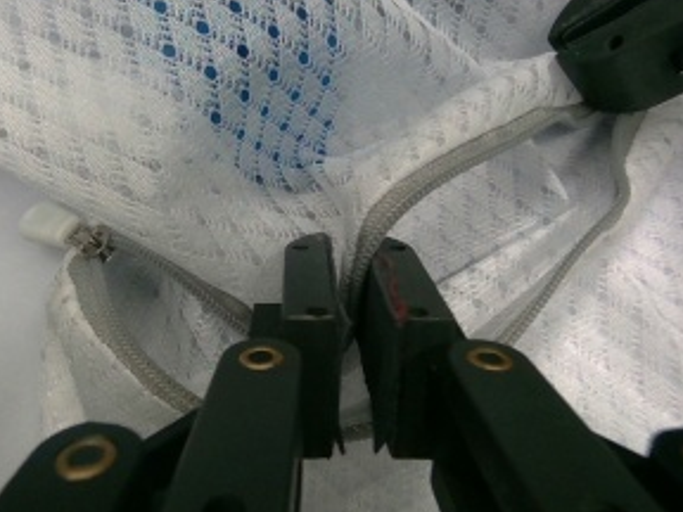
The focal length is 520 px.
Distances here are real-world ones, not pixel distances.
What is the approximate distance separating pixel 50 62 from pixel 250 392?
0.080m

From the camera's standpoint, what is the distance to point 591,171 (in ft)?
0.398

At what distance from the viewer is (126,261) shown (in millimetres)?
95

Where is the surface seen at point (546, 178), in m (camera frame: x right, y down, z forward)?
(0.045, -0.017, 0.117)

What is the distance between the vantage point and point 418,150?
10.1cm

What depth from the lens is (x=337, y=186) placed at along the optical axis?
0.343 feet

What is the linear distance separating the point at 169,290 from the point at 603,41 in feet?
0.329

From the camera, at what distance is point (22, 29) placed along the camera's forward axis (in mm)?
95

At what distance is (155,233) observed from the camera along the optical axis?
94 millimetres

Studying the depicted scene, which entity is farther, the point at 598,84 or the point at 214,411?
the point at 598,84

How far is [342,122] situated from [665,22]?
0.207ft

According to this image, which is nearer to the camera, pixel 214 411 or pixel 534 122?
pixel 214 411

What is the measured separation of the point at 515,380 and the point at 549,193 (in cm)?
6.5

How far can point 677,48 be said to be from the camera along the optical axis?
0.105 m

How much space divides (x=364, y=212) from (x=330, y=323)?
0.101 feet

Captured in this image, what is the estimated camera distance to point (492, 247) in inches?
4.25

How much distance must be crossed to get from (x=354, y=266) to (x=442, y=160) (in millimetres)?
27

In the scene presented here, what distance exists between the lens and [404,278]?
0.084 metres

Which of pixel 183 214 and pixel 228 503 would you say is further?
pixel 183 214

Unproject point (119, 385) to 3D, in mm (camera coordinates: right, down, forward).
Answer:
(-37, 22, 84)

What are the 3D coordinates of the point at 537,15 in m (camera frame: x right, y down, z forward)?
(0.050, -0.062, 0.137)
